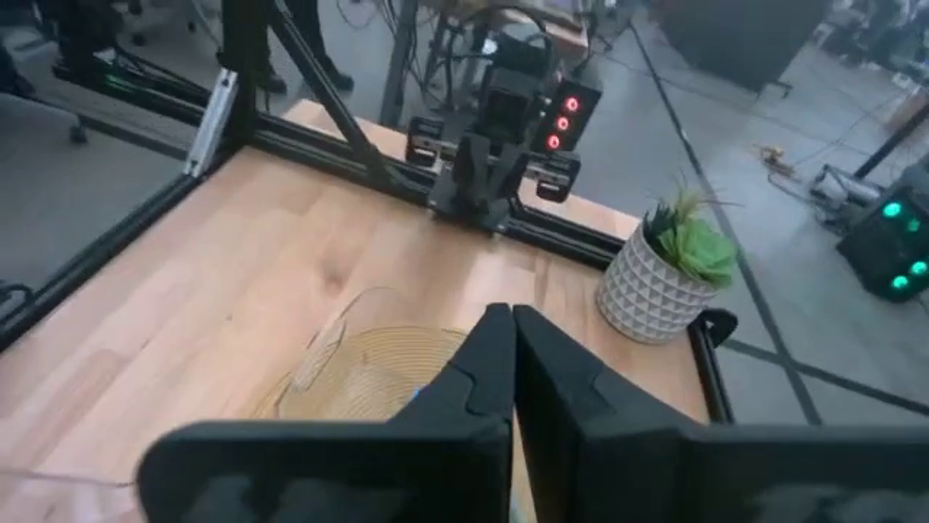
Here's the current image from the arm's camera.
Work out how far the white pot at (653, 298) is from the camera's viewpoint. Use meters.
0.592
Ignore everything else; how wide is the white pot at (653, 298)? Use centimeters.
12.4
